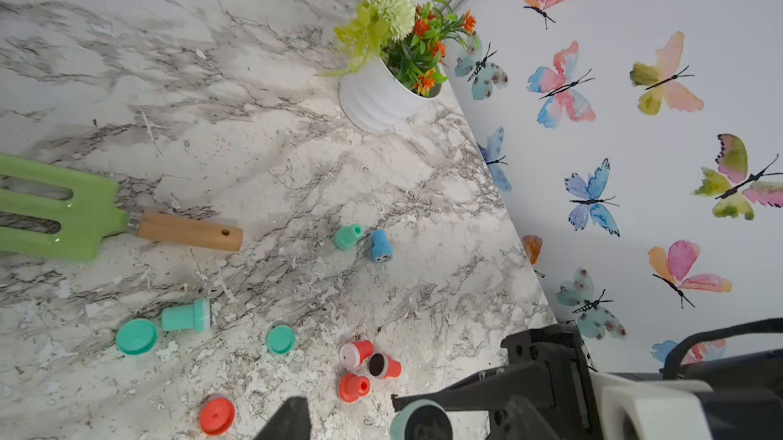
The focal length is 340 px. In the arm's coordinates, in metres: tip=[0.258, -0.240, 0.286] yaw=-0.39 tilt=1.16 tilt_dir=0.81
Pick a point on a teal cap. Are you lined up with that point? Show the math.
Teal cap: pixel (137, 336)
Going straight down, the gripper lands at: (188, 431)
Gap right in the image ~ -0.055 m
Gap up in the image ~ 0.061 m
Image right, in the arm's axes = (cos(yaw), sin(yaw)) = (cos(-0.39), sin(-0.39)) = (0.925, -0.380)
Image up, in the arm's axes = (-sin(yaw), cos(yaw)) = (0.380, 0.925)
Move = gap right * image right + gap up * image up = -0.055 * (0.925, -0.380) + 0.061 * (0.380, 0.925) = (-0.028, 0.077) m
New position = tip + move = (0.258, -0.240) + (-0.028, 0.077) = (0.230, -0.163) m
Length of the move = sqrt((-0.028)**2 + 0.077**2) = 0.082 m
Lined up (within 0.02 m)? 0.082 >= 0.02, so no
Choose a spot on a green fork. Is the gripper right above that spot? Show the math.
Green fork: pixel (87, 215)
Going straight down, the gripper lands at: (188, 431)
Gap right in the image ~ -0.117 m
Gap up in the image ~ 0.140 m
Image right, in the arm's axes = (cos(yaw), sin(yaw)) = (cos(-0.39), sin(-0.39)) = (0.925, -0.380)
Image up, in the arm's axes = (-sin(yaw), cos(yaw)) = (0.380, 0.925)
Move = gap right * image right + gap up * image up = -0.117 * (0.925, -0.380) + 0.140 * (0.380, 0.925) = (-0.055, 0.174) m
New position = tip + move = (0.258, -0.240) + (-0.055, 0.174) = (0.203, -0.066) m
Length of the move = sqrt((-0.055)**2 + 0.174**2) = 0.182 m
Lined up (within 0.02 m)? 0.182 >= 0.02, so no
